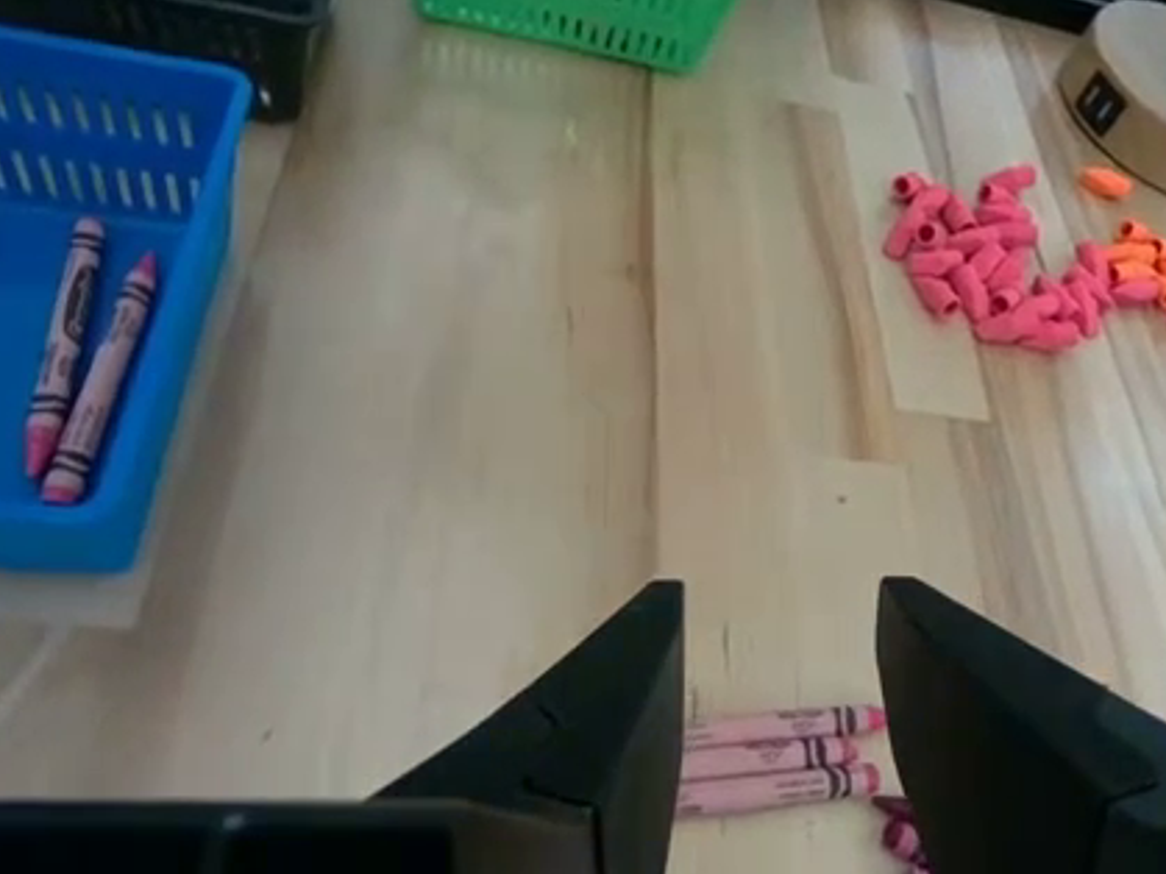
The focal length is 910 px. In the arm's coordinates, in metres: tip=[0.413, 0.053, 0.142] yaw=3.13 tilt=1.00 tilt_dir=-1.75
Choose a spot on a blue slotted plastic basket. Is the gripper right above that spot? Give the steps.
Blue slotted plastic basket: pixel (54, 129)
Spot straight below the gripper: (595, 864)
Error right in the image ≈ -0.186 m
Error up in the image ≈ 0.187 m
Image right, in the arm's axes = (cos(yaw), sin(yaw)) = (cos(3.13), sin(3.13)) = (-1.000, 0.012)
Image up, in the arm's axes = (-sin(yaw), cos(yaw)) = (-0.012, -1.000)
Move = error right · image right + error up · image up = -0.186 · (-1.000, 0.012) + 0.187 · (-0.012, -1.000) = (0.184, -0.189) m
Target = tip + move = (0.413, 0.053) + (0.184, -0.189) = (0.597, -0.136) m
Distance to move = √(0.184² + (-0.189)²) = 0.264 m
Lined up (within 0.02 m)? 0.264 ≥ 0.02, so no
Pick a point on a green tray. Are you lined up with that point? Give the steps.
Green tray: pixel (616, 4)
Spot straight below the gripper: (595, 864)
Error right in the image ≈ -0.025 m (measured parallel to the ground, though from here the point appears right of the landing spot)
Error up in the image ≈ 0.340 m
Image right, in the arm's axes = (cos(yaw), sin(yaw)) = (cos(3.13), sin(3.13)) = (-1.000, 0.012)
Image up, in the arm's axes = (-sin(yaw), cos(yaw)) = (-0.012, -1.000)
Move = error right · image right + error up · image up = -0.025 · (-1.000, 0.012) + 0.340 · (-0.012, -1.000) = (0.021, -0.340) m
Target = tip + move = (0.413, 0.053) + (0.021, -0.340) = (0.434, -0.287) m
Distance to move = √(0.021² + (-0.340)²) = 0.341 m
Lined up (within 0.02 m)? 0.341 ≥ 0.02, so no
